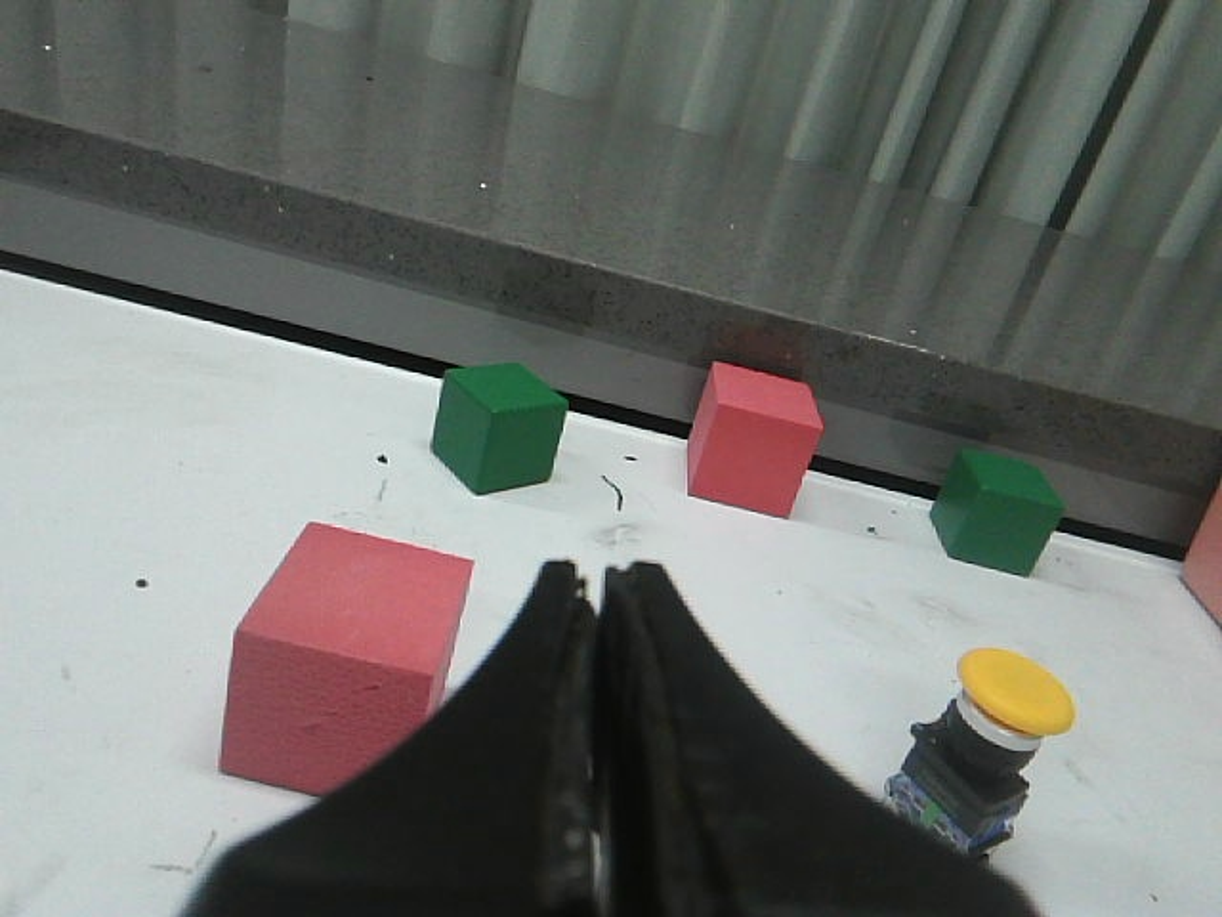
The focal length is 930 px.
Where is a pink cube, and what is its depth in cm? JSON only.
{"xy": [346, 639], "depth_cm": 27.5}
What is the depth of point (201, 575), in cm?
37.3
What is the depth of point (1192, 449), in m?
0.568
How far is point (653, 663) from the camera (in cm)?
9.0
